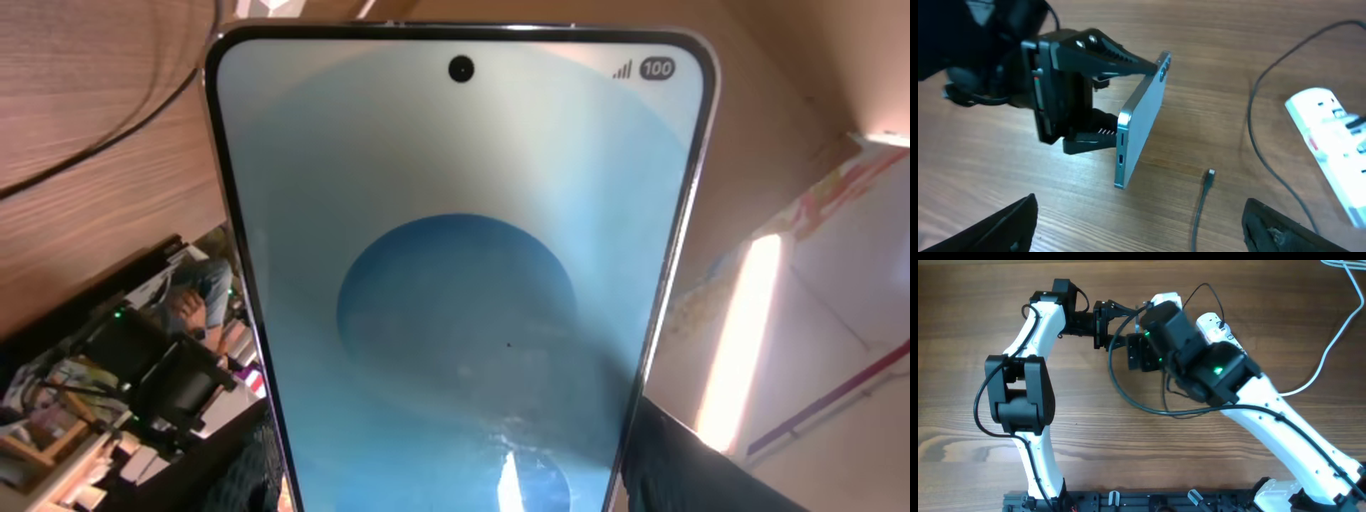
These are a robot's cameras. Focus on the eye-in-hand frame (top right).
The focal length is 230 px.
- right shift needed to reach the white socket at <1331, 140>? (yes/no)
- Yes.
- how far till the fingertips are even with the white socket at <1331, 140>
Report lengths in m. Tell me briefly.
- About 0.196 meters along the axis.
